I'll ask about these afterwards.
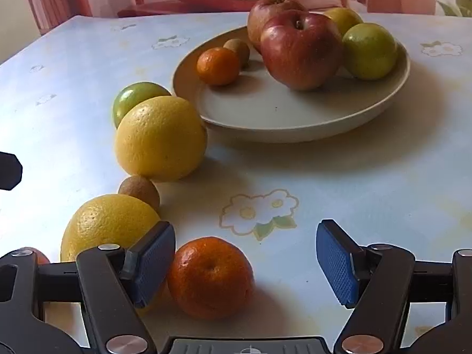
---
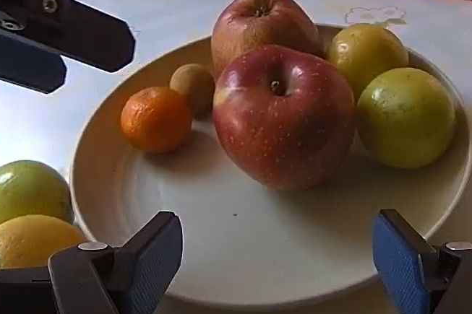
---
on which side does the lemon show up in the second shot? left
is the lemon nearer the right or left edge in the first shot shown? left
